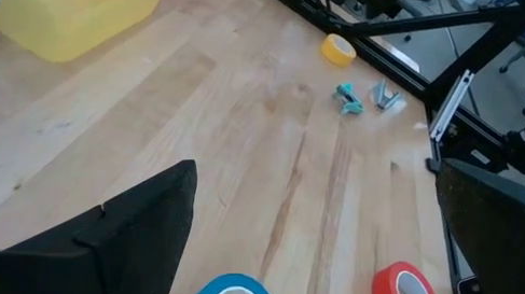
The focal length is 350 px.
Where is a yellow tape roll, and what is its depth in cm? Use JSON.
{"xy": [336, 47], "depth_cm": 60.9}
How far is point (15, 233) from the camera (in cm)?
22.1
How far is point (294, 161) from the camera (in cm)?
40.3
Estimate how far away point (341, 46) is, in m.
0.63
